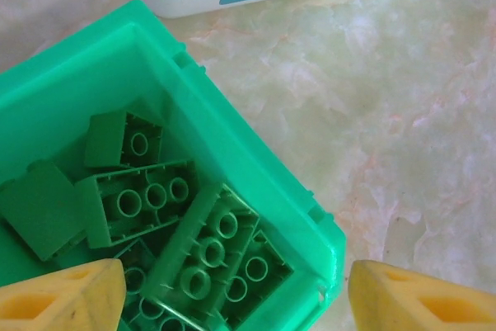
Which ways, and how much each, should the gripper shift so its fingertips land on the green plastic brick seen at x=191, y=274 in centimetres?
Left by 2.2 centimeters, down by 5.4 centimeters, forward by 3.9 centimeters
